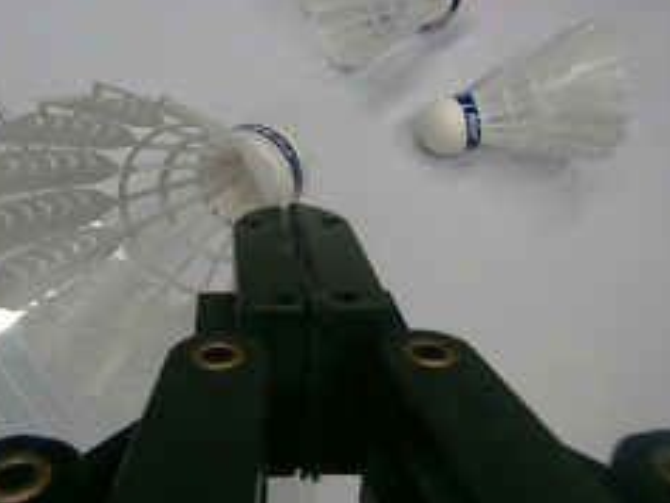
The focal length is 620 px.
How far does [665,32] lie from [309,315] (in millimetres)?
383

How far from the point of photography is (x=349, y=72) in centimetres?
31.2

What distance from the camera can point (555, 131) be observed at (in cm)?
28.6

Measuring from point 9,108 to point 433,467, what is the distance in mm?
253

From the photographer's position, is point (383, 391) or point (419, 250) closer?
point (383, 391)

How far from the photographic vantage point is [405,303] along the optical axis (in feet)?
0.867

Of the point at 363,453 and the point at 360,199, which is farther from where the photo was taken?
the point at 360,199

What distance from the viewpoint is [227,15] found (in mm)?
306

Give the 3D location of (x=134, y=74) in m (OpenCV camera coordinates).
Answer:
(-0.092, -0.081, 0.275)

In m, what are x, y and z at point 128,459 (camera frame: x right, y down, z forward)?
(-0.021, 0.021, 0.058)

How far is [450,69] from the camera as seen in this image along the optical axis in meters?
0.331

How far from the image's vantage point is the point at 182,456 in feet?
0.194

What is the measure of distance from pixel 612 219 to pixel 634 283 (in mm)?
34

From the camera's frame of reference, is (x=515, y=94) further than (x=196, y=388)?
Yes

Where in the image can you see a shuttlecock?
(111, 210)

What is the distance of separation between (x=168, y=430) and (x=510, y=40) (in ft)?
1.108

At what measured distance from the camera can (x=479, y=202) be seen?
29.9cm

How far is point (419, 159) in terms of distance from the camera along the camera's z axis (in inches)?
11.83
